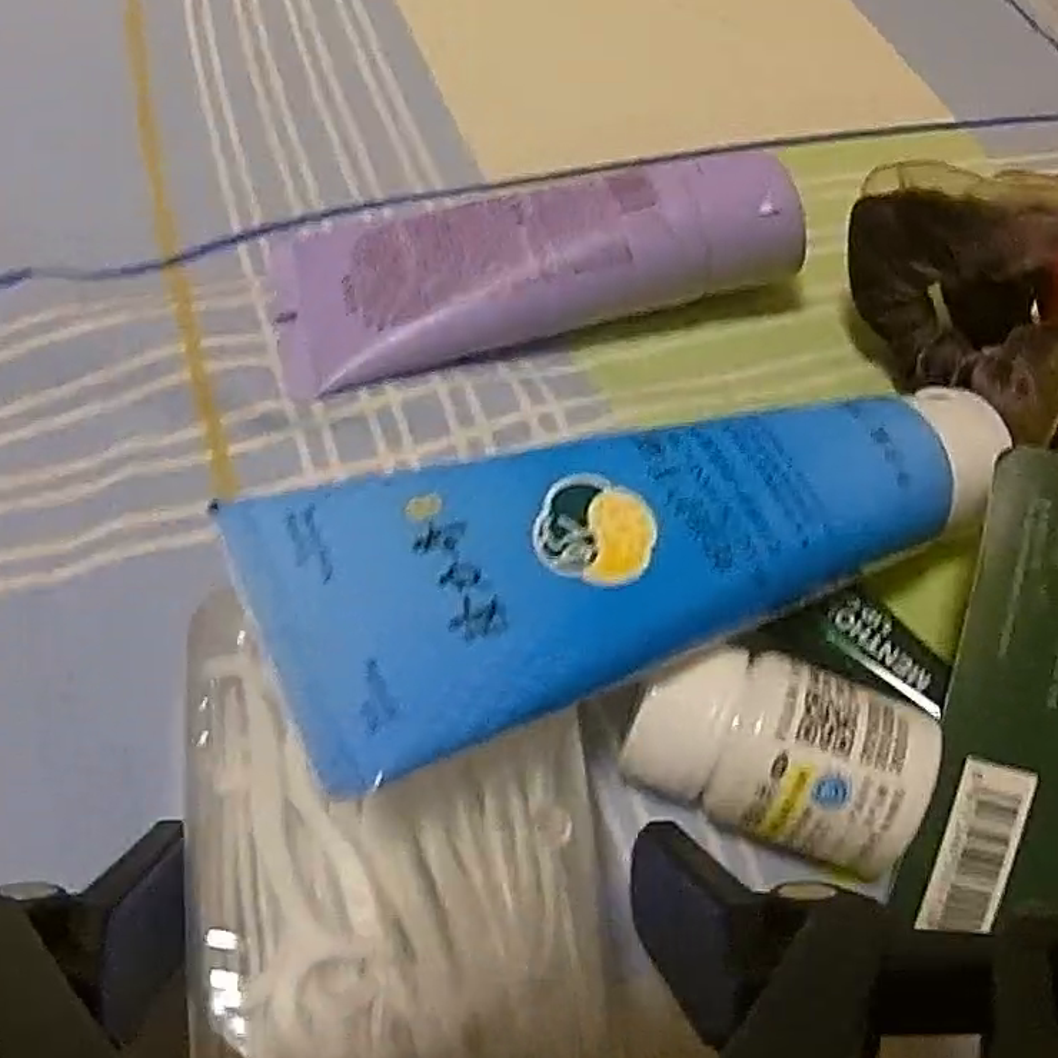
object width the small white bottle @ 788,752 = 2.7 centimeters
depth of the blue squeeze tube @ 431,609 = 13.7 centimeters
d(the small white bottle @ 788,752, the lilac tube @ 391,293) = 11.7 centimeters
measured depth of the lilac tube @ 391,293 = 20.6 centimeters
